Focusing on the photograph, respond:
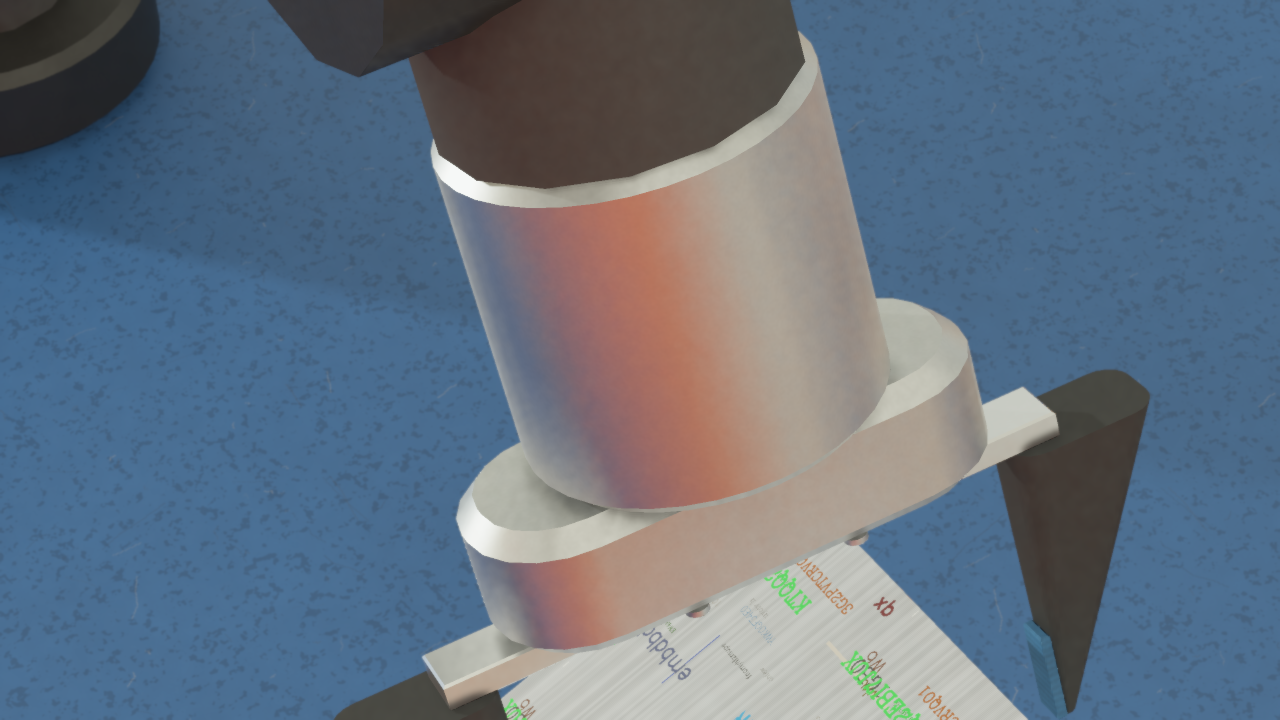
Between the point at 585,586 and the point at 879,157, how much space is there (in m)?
0.486

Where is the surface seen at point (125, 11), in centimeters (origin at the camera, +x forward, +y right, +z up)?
(107.8, -17.1, 11.6)

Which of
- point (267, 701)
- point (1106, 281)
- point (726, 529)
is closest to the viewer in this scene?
point (726, 529)

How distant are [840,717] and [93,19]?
1.657 feet

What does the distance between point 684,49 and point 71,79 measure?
55.8 cm

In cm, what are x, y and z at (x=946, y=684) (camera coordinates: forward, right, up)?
(64.8, 6.1, -6.5)

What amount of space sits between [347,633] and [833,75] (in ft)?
0.927

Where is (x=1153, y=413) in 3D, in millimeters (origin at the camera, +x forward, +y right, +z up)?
(975, 155, -16)

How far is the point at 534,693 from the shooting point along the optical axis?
0.718 meters

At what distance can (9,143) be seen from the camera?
1070mm

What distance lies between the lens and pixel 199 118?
3.571 ft

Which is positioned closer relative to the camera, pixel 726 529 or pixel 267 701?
pixel 726 529

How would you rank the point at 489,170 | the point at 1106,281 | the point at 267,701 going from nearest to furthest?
the point at 489,170 < the point at 267,701 < the point at 1106,281

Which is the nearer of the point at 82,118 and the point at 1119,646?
the point at 1119,646

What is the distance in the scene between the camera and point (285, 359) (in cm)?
100.6

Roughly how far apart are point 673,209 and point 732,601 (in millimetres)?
169

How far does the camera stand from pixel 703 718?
0.681 metres

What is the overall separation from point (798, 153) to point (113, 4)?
21.93 inches

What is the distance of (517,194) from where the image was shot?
559 millimetres

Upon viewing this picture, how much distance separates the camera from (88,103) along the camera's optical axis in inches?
42.38

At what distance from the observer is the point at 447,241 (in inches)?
40.98

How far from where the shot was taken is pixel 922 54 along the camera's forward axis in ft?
3.600

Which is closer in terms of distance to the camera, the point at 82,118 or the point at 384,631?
the point at 384,631
